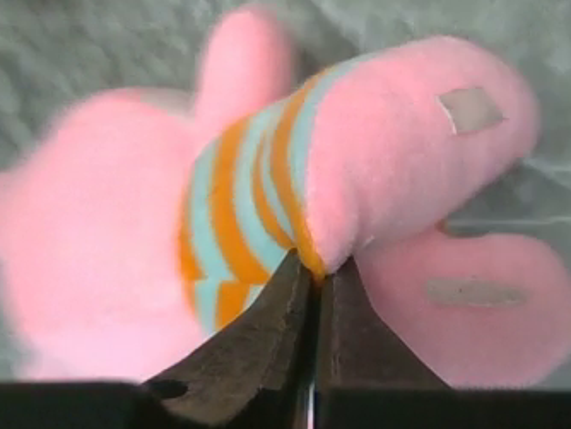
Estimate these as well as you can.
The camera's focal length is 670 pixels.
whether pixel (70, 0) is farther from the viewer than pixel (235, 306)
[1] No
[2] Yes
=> 2
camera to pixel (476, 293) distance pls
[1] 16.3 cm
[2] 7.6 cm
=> 1
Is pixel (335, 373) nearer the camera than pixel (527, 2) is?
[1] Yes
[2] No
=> 1
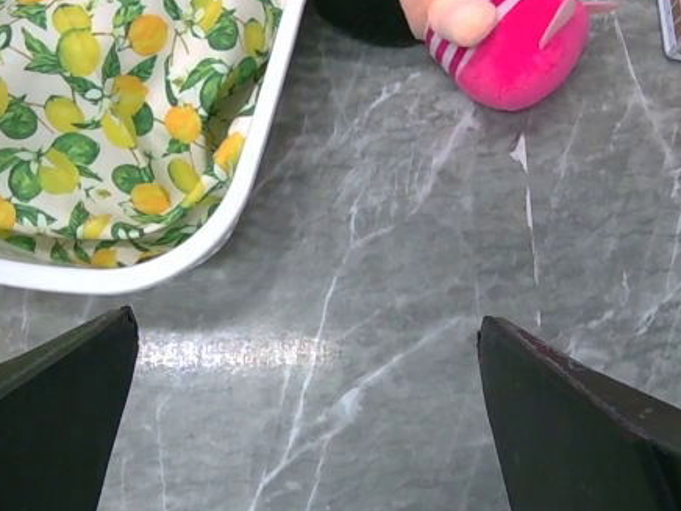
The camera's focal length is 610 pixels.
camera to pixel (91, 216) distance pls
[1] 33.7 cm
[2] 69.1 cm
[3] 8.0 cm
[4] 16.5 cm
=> 1
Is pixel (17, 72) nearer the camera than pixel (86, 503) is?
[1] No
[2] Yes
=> 1
